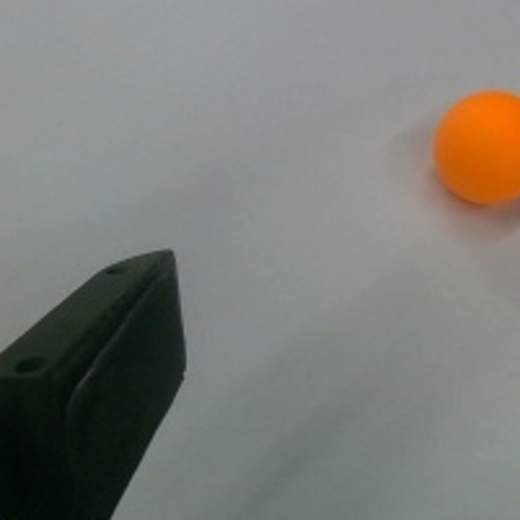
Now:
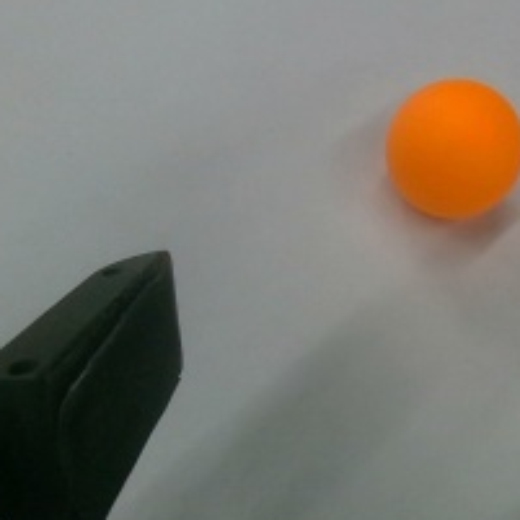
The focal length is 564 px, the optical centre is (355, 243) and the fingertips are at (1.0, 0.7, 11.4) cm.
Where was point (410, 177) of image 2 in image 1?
[454, 168]
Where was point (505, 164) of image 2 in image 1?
out of view
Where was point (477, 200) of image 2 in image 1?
[507, 189]
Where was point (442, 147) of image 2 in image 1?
[481, 144]
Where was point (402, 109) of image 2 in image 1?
[447, 115]
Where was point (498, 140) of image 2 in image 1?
out of view
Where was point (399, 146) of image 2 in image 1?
[444, 145]
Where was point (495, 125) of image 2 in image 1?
out of view
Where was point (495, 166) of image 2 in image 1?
out of view
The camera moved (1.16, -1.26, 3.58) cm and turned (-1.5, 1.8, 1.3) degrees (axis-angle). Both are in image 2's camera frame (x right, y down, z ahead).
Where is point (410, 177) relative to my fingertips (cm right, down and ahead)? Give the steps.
Match in image 1: (454, 168)
Lens distortion: small
With the camera's turn undone = (454, 168) rotated by (1.5, -1.8, -1.3) degrees = (434, 151)
Disparity in y = 151 - 177 = -26 px
Pixels from centre = 151 - 243 = -92 px
Depth = (focal length * move down - pixels from centre * move ahead) / disparity = (564 * (-1.26) - (-92) * 3.58) / (-26) = (-710.64 - (-329.36)) / (-26) = -381.28 / (-26) = 14.7 cm
Right of the camera = (x - centre x) * depth / focal length = (410 - 355) * 14.7 / 564 = 1.4 cm
Down from the camera = (y - centre y) * depth / focal length = (177 - 243) * 14.7 / 564 = -1.7 cm
From the fingertips = (right, down, depth) - fingertips = (1.4, -1.7, 14.7) - (1.0, 0.7, 11.4) = (0.4, -2.4, 3.3) cm
Between the fingers? no
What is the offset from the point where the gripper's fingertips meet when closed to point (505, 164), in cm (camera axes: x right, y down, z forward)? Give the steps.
Match in image 1: out of view, so can't triangulate
Depth by eye ≈ 15.1 cm
Right of the camera = (x - centre x) * depth / focal length = (505 - 355) * 15.1 / 564 = 4.0 cm
Down from the camera = (y - centre y) * depth / focal length = (164 - 243) * 15.1 / 564 = -2.1 cm
From the fingertips = (right, down, depth) - fingertips = (4.0, -2.1, 15.1) - (1.0, 0.7, 11.4) = (3.0, -2.8, 3.7) cm
Between the fingers? no
